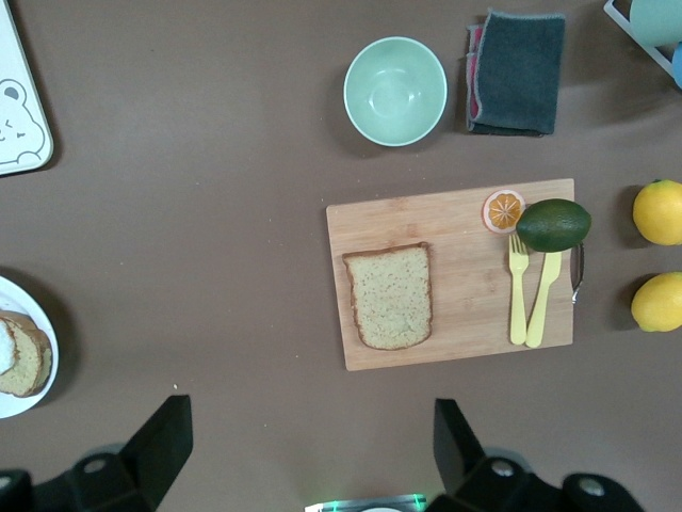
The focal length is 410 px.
the surface at (594,415) distance from viewpoint	62.8 cm
camera range to the surface at (483,424)	63.0 cm
true distance the surface at (439,302) to the surface at (180,492)	50.8 cm
the surface at (193,457) camera range	63.8 cm
3D distance between the surface at (386,52) and the surface at (594,415)	60.6 cm
depth reading for the surface at (386,52)	48.1 cm
est. distance the surface at (193,457) to the surface at (607,44)	82.1 cm
the surface at (607,44)/the surface at (180,492) farther from lens	the surface at (180,492)
